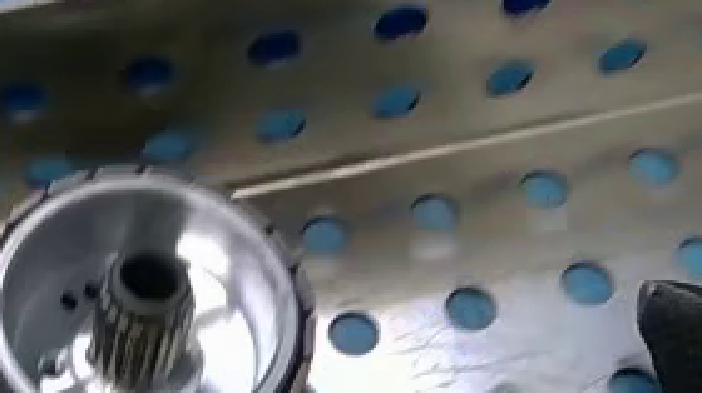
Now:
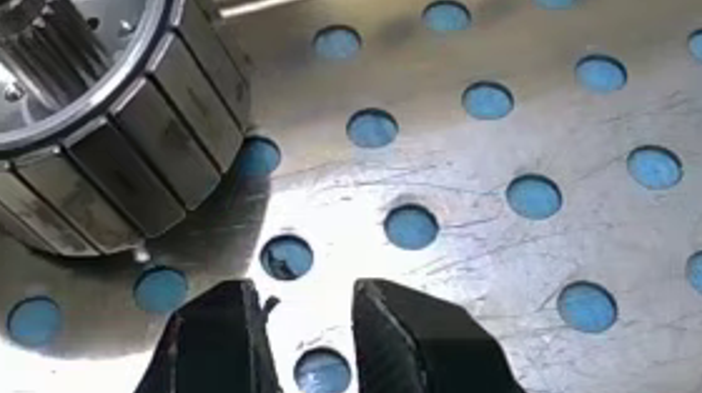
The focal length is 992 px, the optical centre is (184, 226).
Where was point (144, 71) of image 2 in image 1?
moved
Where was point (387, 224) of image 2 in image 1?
out of view
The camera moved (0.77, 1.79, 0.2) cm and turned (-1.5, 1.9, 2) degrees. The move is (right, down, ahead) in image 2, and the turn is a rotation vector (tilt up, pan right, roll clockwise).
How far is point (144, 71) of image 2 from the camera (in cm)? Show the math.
Match in image 1: it moved, so can't triangulate
Depth ≈ 9.4 cm
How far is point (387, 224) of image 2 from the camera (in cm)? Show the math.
Match in image 1: out of view, so can't triangulate
Depth ≈ 11.4 cm
